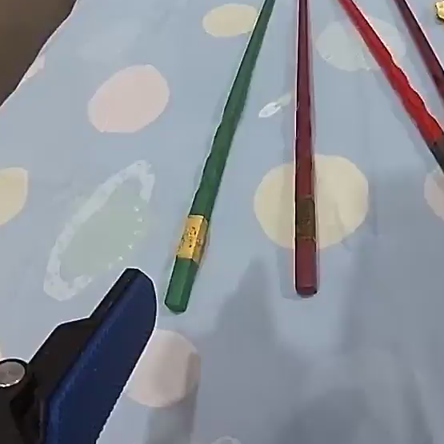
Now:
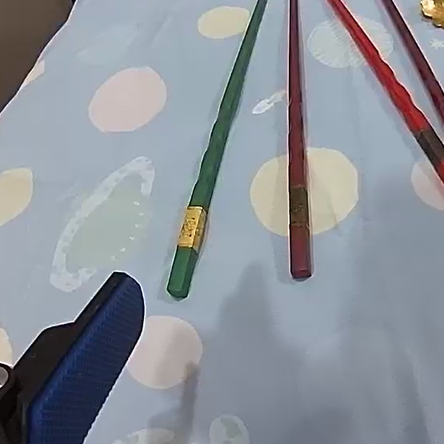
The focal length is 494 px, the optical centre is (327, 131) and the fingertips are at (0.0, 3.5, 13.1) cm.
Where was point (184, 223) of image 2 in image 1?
[184, 233]
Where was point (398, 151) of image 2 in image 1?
[410, 161]
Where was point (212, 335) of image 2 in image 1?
[211, 350]
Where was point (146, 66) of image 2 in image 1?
[148, 64]
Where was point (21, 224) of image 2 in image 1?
[15, 226]
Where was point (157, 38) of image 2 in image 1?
[161, 36]
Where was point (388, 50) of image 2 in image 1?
[401, 54]
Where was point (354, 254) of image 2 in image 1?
[361, 269]
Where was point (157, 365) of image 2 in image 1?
[153, 380]
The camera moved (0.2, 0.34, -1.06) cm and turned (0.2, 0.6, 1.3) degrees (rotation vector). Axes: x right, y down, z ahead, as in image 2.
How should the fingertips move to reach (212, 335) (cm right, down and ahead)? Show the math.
Same point in image 1: (211, 350)
Lens distortion: too large to triangulate
Estimated depth ≈ 16.5 cm
Right of the camera ≈ -4.2 cm
Down from the camera ≈ 7.4 cm
Offset = (right, down, depth) - fingertips = (-4.2, 7.4, 16.5) - (0.0, 3.5, 13.1) = (-4.2, 3.9, 3.4) cm
Between the fingers? no
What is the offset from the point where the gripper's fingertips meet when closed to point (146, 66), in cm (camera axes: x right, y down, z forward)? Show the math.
Same point in image 1: (148, 64)
Lens distortion: too large to triangulate
Estimated depth ≈ 27.1 cm
Right of the camera ≈ -10.5 cm
Down from the camera ≈ -3.8 cm
Offset = (right, down, depth) - fingertips = (-10.5, -3.8, 27.1) - (0.0, 3.5, 13.1) = (-10.5, -7.3, 14.0) cm
Between the fingers? no
